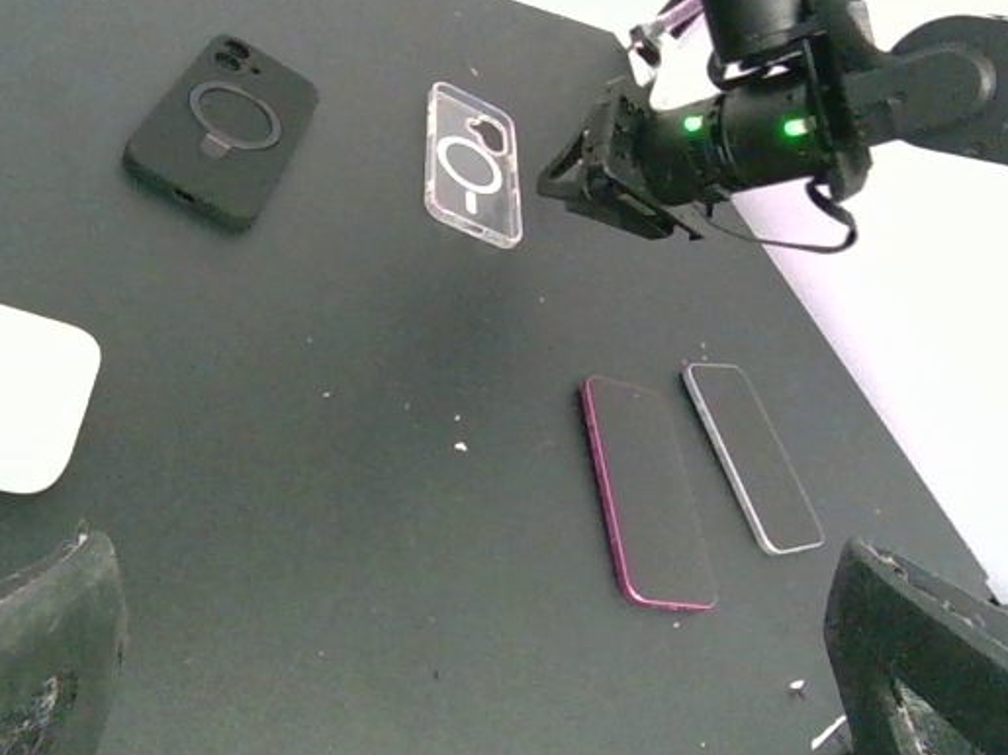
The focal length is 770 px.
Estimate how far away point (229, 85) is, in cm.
45.8
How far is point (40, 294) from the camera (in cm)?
33.1
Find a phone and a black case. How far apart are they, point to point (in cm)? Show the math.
Phone: pixel (662, 568), depth ≈ 44.5 cm
Black case: pixel (216, 147), depth ≈ 42.4 cm
Gap across the image ≈ 34.7 cm
Depth gap = 44.5 − 42.4 = 2.1 cm
Total distance = √(gap across the image² + depth gap²) = √(34.7² + 2.1²) = 34.8 cm
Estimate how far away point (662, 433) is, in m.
0.52
